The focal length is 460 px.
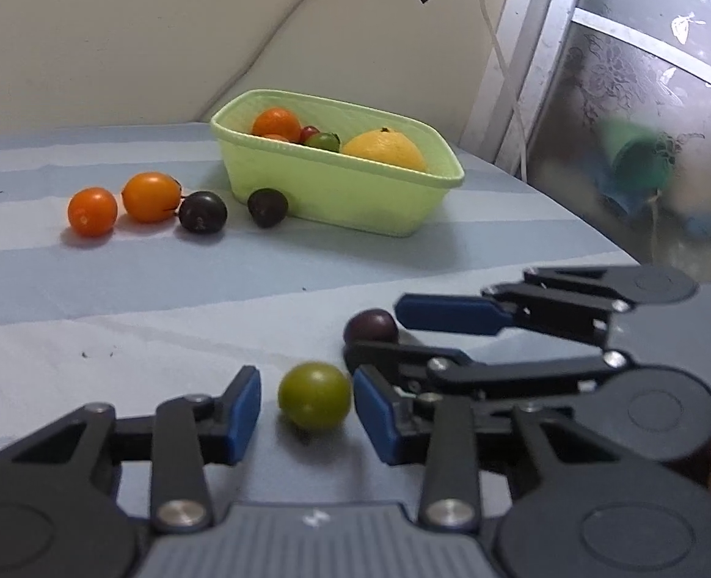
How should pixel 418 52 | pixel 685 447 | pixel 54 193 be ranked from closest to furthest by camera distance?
pixel 685 447
pixel 54 193
pixel 418 52

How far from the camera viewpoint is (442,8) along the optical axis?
1.727 feet

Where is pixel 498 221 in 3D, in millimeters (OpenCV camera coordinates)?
(130, -60, 394)

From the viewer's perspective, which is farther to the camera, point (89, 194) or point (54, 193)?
point (54, 193)

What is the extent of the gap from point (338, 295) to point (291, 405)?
10.1 cm

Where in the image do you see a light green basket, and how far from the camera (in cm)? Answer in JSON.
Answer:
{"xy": [335, 192], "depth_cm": 28.5}

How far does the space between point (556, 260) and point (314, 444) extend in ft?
0.92

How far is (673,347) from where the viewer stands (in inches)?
5.29

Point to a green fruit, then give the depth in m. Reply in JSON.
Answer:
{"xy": [315, 395], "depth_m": 0.149}

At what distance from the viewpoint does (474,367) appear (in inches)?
6.12

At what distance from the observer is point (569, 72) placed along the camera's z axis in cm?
56.9

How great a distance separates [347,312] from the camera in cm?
23.6

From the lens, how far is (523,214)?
0.43m

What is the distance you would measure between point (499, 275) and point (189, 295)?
209 millimetres

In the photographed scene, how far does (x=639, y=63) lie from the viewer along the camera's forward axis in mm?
474

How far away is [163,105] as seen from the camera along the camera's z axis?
428mm

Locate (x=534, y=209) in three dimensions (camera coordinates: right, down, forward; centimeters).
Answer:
(19.1, -8.2, 45.3)

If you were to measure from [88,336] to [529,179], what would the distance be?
67.6 centimetres

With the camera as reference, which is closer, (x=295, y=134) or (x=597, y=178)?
(x=295, y=134)
